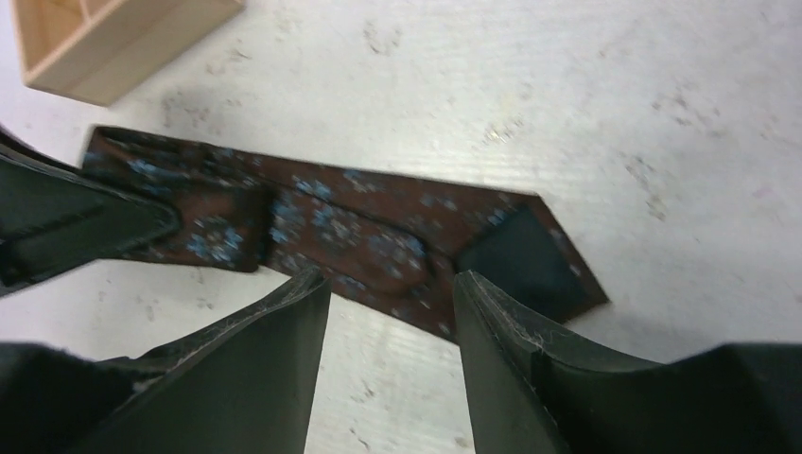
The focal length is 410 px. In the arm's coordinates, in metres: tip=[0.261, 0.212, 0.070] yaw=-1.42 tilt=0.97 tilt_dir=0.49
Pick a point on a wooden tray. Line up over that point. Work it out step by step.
Wooden tray: at (95, 43)
Spot straight below the gripper: (442, 266)
Error right in the picture: about -0.222 m
Error up in the picture: about 0.140 m
Picture right, in the arm's axes = (cos(yaw), sin(yaw)) = (cos(-1.42), sin(-1.42)) = (0.150, -0.989)
Picture up, in the arm's axes = (-sin(yaw), cos(yaw)) = (0.989, 0.150)
Move = error right * picture right + error up * picture up = -0.222 * (0.150, -0.989) + 0.140 * (0.989, 0.150) = (0.105, 0.241) m
New position = tip + move = (0.261, 0.212) + (0.105, 0.241) = (0.366, 0.453) m
Distance to move = sqrt(0.105^2 + 0.241^2) = 0.263 m
Lined up before moving (within 0.02 m)? 0.263 >= 0.02, so no
